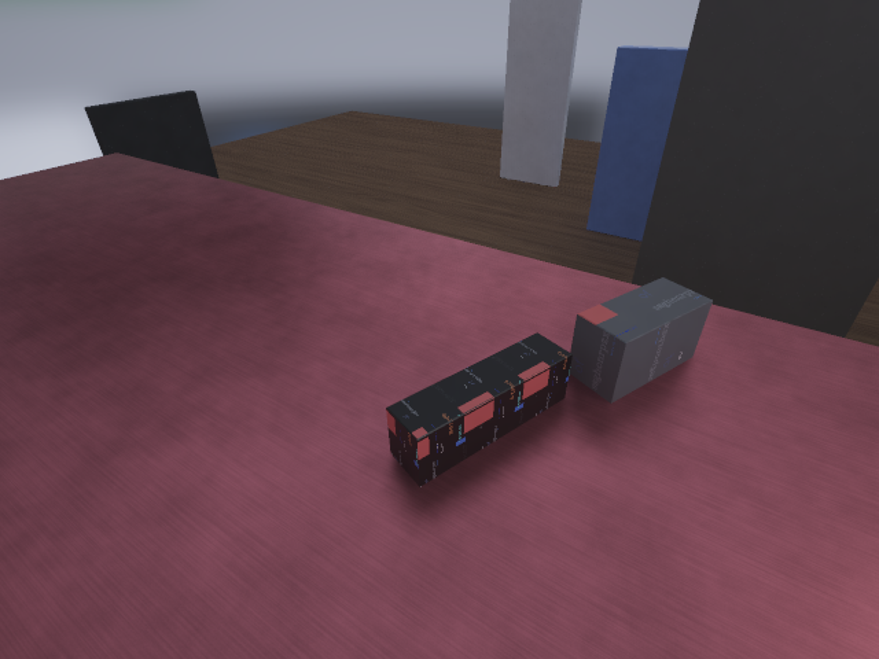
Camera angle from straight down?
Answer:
55 deg
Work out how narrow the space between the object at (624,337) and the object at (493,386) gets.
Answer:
2.8 centimeters
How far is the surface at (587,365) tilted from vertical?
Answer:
0 deg
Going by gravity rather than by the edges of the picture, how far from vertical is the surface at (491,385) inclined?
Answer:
90 deg
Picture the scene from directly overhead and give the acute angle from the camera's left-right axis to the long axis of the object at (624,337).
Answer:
33 deg
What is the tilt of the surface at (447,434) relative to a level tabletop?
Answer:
90 deg
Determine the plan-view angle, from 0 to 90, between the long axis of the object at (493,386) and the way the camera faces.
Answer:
54 deg
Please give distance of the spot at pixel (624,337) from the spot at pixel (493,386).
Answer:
11.4 centimeters
